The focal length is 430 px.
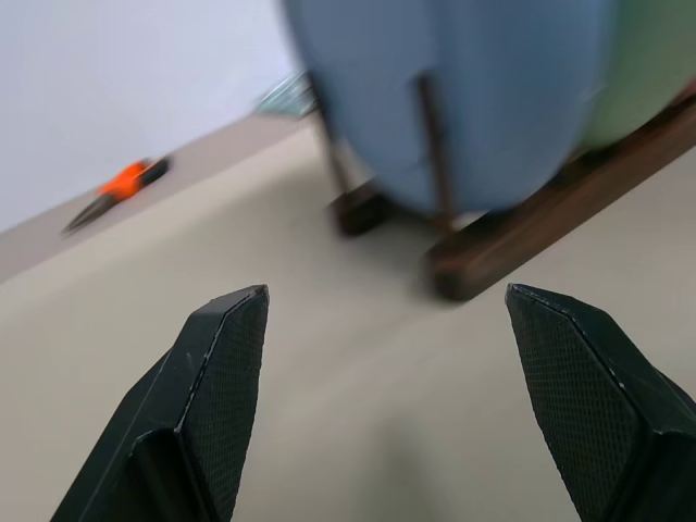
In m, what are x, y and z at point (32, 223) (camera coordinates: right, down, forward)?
(-0.394, -0.049, 0.528)

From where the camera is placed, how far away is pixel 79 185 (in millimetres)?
575

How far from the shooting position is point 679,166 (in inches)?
8.98

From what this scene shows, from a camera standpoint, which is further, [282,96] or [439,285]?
[282,96]

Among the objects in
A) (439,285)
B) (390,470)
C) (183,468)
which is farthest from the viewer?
(439,285)

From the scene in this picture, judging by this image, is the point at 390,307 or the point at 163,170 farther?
the point at 163,170

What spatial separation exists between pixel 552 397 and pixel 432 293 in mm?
121

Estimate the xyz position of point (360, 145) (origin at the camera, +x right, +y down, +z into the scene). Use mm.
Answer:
(6, -60, 219)

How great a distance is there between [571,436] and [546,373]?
13 mm

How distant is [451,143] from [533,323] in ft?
0.306

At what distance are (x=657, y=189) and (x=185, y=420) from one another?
0.248 m

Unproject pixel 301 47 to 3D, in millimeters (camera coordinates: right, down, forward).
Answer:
(-24, -111, 220)

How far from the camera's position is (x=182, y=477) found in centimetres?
6.0

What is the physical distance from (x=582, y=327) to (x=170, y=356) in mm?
69

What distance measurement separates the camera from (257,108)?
0.657m

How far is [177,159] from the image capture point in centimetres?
57.8

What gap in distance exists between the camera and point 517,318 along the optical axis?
0.099m

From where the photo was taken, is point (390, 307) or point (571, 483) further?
point (390, 307)

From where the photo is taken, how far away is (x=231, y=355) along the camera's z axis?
0.076m

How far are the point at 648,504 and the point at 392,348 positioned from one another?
0.122 meters

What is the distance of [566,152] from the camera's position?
0.164 m

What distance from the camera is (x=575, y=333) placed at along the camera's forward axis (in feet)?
0.240

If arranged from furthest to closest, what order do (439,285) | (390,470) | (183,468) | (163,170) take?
1. (163,170)
2. (439,285)
3. (390,470)
4. (183,468)
